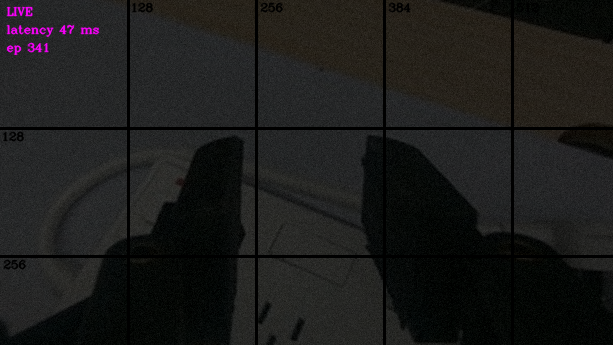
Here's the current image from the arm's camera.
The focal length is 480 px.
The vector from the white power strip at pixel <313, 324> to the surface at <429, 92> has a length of 16 centimetres.
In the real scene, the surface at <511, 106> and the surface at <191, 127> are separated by 17 centimetres, point to point.
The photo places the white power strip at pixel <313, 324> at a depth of 16 centimetres.
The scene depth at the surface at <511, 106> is 27 centimetres.
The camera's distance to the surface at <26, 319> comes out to 19 centimetres.
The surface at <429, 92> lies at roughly 27 centimetres from the camera.
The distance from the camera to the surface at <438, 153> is 23 centimetres.
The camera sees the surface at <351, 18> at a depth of 30 centimetres.
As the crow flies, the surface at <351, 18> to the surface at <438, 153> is 12 centimetres.
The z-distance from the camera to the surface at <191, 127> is 24 centimetres.
